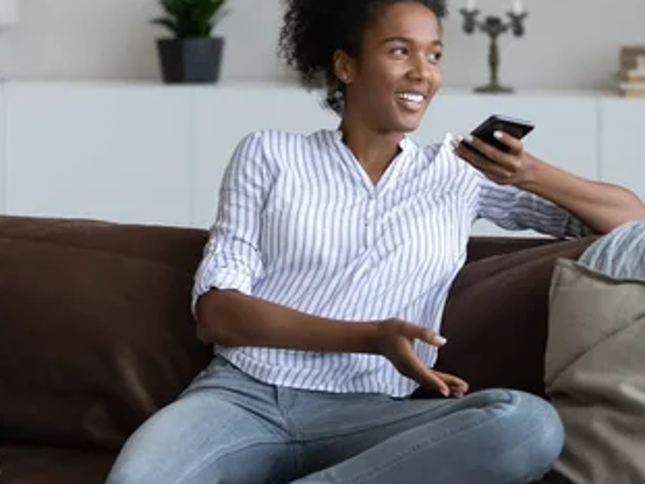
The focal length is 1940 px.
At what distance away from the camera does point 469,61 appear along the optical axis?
5.86 meters

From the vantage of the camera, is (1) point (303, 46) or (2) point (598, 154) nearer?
(1) point (303, 46)

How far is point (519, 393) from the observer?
2.84m

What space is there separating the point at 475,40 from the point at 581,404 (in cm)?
303

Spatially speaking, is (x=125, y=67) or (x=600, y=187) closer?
(x=600, y=187)

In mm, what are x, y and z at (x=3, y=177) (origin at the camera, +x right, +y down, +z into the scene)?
(-924, -187, 5674)

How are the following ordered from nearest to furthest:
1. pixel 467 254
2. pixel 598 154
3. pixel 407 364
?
1. pixel 407 364
2. pixel 467 254
3. pixel 598 154

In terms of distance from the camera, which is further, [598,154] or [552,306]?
[598,154]

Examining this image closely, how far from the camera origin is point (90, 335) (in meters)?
3.25

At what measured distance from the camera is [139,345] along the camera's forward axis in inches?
128

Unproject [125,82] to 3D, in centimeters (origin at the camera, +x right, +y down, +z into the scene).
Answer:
(-60, -49, 593)

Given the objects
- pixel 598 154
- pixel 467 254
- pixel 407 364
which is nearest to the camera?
pixel 407 364

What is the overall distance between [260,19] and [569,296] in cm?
309

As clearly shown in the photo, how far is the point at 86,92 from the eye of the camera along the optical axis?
18.5 feet

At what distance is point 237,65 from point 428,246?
293 centimetres

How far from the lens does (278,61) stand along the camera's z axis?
593 cm

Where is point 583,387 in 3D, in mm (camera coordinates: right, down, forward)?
(393, 219, 2922)

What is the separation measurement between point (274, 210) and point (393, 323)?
1.23 feet

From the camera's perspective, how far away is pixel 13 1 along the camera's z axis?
596 centimetres

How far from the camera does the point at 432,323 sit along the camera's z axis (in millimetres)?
3158

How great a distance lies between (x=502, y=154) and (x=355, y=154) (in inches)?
9.9

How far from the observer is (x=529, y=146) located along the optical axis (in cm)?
542

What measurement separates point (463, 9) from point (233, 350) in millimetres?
2884
